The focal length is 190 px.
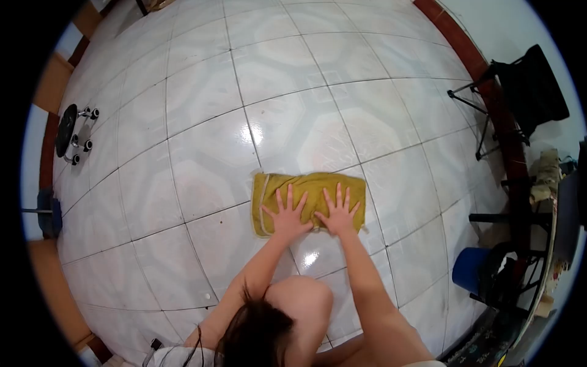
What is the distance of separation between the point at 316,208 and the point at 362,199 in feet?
0.49

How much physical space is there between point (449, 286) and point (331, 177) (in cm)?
79.9

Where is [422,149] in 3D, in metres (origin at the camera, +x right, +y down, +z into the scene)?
(0.458, -0.136, 0.642)

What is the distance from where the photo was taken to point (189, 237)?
50.5cm

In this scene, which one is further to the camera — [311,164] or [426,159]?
[426,159]

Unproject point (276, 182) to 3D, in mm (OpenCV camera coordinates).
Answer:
(-87, -4, 540)

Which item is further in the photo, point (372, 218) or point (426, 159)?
point (426, 159)

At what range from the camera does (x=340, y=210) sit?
553 millimetres

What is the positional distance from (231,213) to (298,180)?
22.4 cm

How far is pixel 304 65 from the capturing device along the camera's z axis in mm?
613

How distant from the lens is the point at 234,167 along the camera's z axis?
1.775 feet

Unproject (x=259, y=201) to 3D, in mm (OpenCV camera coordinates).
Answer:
(-138, 51, 535)

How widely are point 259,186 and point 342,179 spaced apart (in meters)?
0.25

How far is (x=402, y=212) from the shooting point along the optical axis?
59.7 cm

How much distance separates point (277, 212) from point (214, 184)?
21.2 centimetres

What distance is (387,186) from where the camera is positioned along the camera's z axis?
598 millimetres

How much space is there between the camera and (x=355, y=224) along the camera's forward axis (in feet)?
1.83

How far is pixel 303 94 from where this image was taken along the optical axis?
59.7 centimetres

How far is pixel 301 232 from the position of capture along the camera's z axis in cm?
50.2

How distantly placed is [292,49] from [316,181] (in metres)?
0.54
